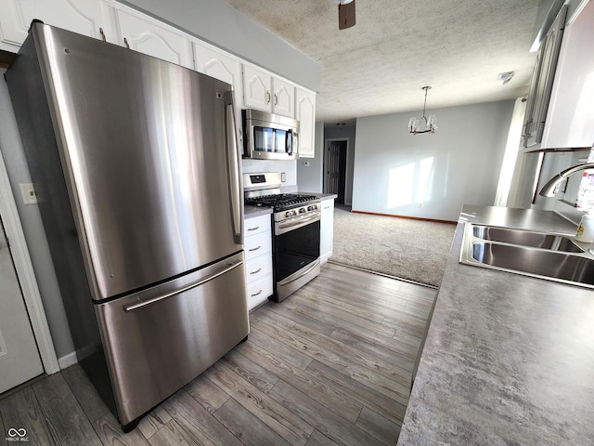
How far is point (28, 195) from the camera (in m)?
1.375
